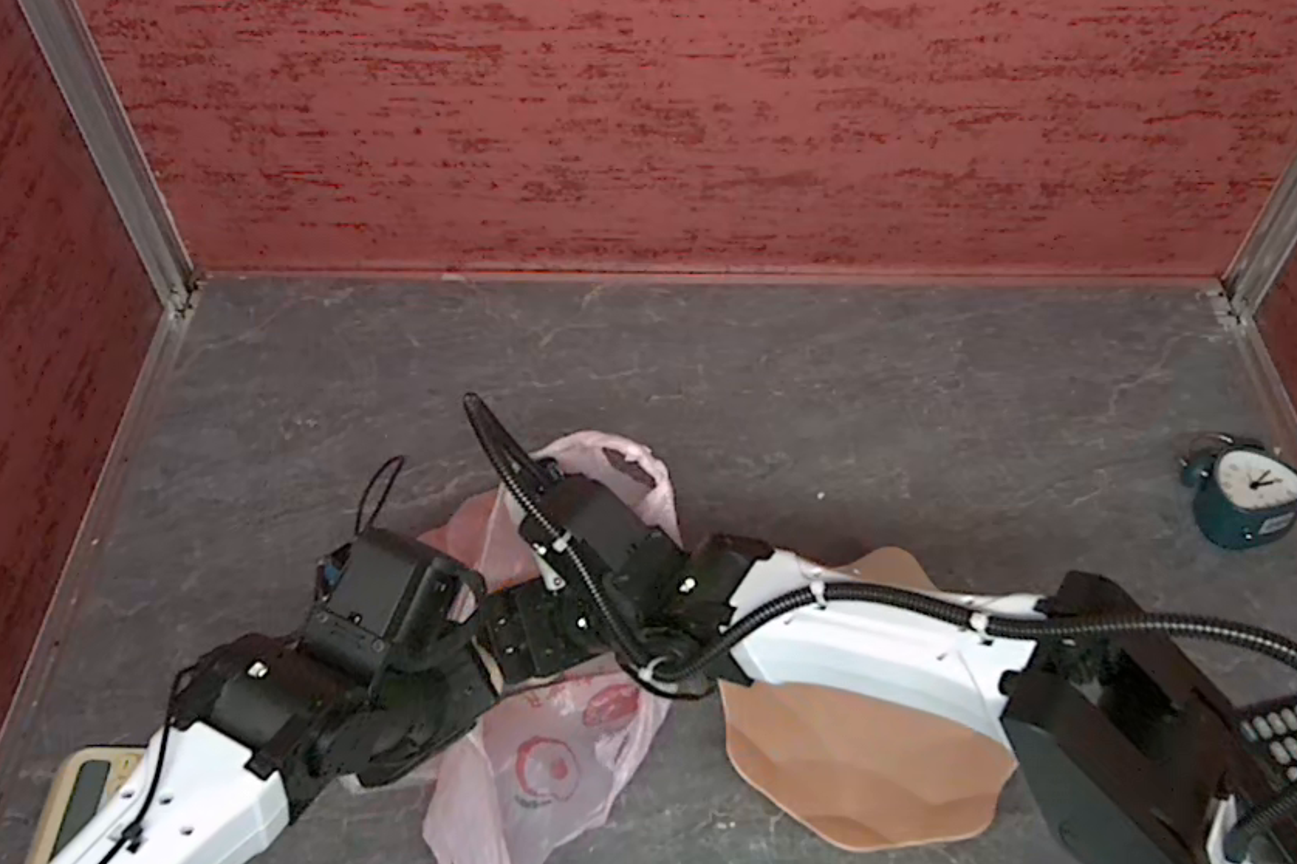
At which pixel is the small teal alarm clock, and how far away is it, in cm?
(1248, 494), 101.8 cm
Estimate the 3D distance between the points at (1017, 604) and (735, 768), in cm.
35.2
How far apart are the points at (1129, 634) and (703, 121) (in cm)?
71.2
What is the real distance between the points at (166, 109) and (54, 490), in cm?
38.2
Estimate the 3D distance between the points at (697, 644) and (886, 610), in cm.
12.6
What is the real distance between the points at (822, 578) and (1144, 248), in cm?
81.3
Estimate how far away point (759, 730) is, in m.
0.870
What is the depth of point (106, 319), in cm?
114.0
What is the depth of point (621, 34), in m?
1.034
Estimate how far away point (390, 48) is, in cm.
104.6
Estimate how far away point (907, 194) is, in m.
1.180
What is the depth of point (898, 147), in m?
1.129
